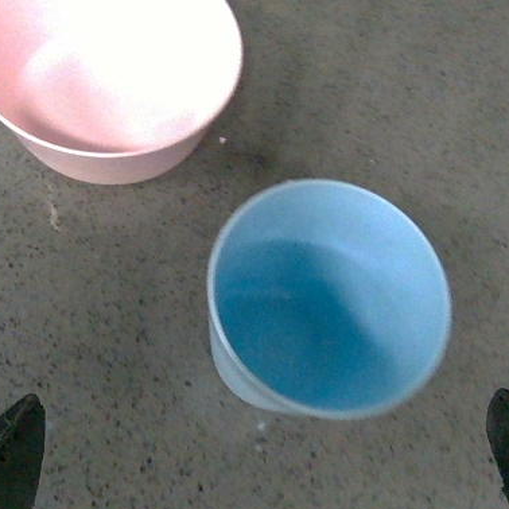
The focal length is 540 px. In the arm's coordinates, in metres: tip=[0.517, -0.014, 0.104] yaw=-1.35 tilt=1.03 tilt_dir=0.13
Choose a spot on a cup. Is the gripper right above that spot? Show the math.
Cup: pixel (302, 354)
Where the gripper would land: (189, 493)
Offset right in the image ≈ 0.045 m
Offset up in the image ≈ 0.056 m
Image right, in the arm's axes = (cos(yaw), sin(yaw)) = (cos(-1.35), sin(-1.35)) = (0.219, -0.976)
Image up, in the arm's axes = (-sin(yaw), cos(yaw)) = (0.976, 0.219)
Move = offset right · image right + offset up · image up = 0.045 · (0.219, -0.976) + 0.056 · (0.976, 0.219) = (0.065, -0.032) m
New position = tip + move = (0.517, -0.014) + (0.065, -0.032) = (0.582, -0.046) m
Length of the move = √(0.065² + (-0.032)²) = 0.072 m
Lined up (within 0.02 m)? 0.072 ≥ 0.02, so no
